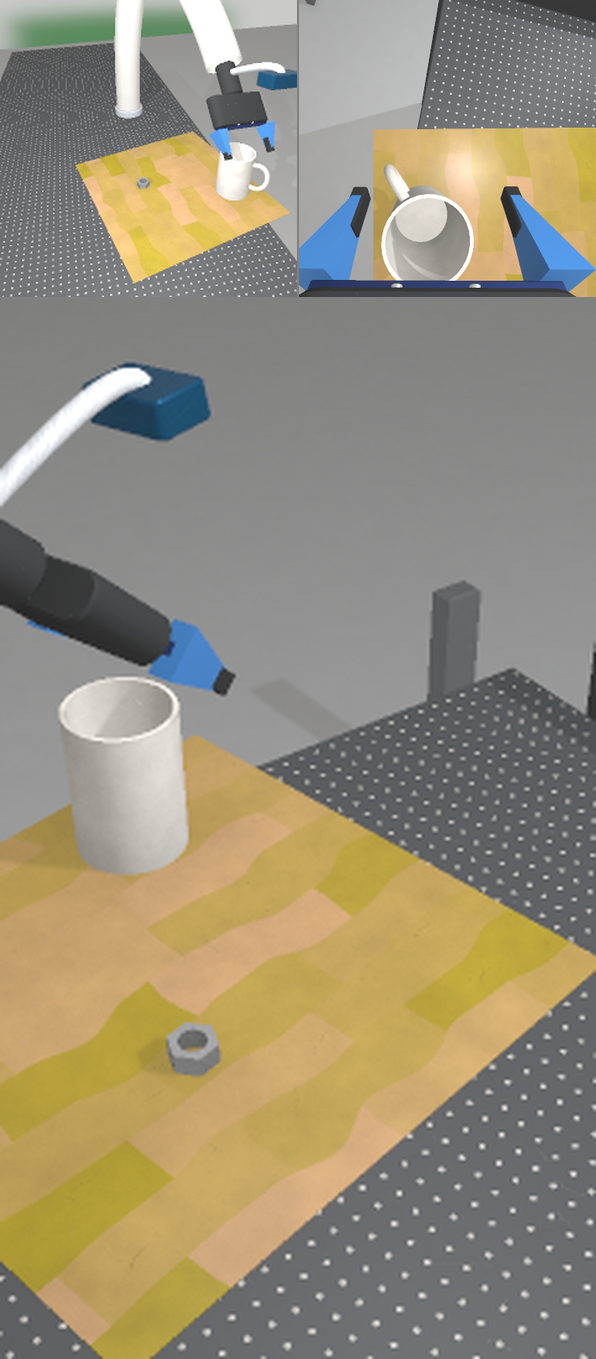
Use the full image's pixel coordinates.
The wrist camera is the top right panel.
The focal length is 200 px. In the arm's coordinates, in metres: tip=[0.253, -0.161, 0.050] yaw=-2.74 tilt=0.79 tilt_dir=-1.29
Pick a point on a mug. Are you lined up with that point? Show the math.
Mug: at (425, 234)
Where the gripper would land if it went straight down: (423, 183)
Gap right in the picture ≈ 0.003 m
Gap up in the picture ≈ -0.063 m
Picture right, in the arm's axes = (cos(yaw), sin(yaw)) = (cos(-2.74), sin(-2.74)) = (-0.920, -0.391)
Picture up, in the arm's axes = (-sin(yaw), cos(yaw)) = (0.391, -0.920)
Move = gap right × picture right + gap up × picture up = 0.003 × (-0.920, -0.391) + (-0.063) × (0.391, -0.920) = (-0.027, 0.057) m
New position = tip + move = (0.253, -0.161) + (-0.027, 0.057) = (0.226, -0.104) m
Distance to move = √((-0.027)² + 0.057²) = 0.063 m
Lined up (within 0.02 m)? 0.063 ≥ 0.02, so no
